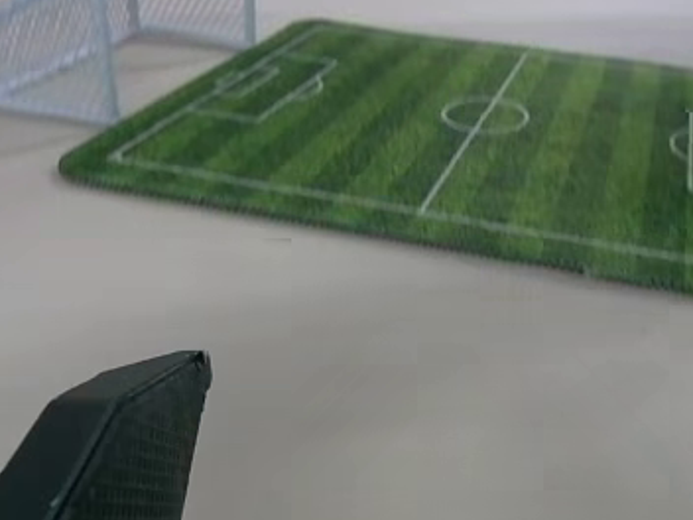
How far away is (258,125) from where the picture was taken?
28.1cm

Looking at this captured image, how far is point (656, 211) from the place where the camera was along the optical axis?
0.742 feet

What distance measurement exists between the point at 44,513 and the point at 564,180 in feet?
0.687

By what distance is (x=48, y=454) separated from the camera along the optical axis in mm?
69

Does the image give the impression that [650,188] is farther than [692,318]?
Yes

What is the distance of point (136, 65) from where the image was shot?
0.340 meters

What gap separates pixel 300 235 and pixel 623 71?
19.8cm

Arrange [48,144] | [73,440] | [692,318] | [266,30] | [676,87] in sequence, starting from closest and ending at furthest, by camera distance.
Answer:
[73,440] < [692,318] < [48,144] < [676,87] < [266,30]

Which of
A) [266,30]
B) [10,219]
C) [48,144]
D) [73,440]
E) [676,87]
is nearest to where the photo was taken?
[73,440]

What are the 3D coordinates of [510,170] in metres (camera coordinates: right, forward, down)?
(0.053, 0.250, -0.029)

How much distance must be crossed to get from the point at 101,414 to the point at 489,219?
162mm

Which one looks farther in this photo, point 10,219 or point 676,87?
point 676,87

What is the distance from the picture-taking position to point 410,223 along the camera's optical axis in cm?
22.0

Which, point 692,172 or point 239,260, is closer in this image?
point 239,260

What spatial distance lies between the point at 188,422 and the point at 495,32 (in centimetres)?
34.1

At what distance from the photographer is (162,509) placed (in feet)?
0.274

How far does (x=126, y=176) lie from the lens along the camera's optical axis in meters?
0.247

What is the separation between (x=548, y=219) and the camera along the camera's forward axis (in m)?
0.221

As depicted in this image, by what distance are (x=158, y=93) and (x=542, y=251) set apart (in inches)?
6.74

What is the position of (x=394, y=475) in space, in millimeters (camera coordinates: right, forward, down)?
(9, 139, 39)

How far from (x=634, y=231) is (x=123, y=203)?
148mm

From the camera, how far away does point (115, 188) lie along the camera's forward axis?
24.2 centimetres

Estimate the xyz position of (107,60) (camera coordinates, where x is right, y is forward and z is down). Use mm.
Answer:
(-79, 274, -66)
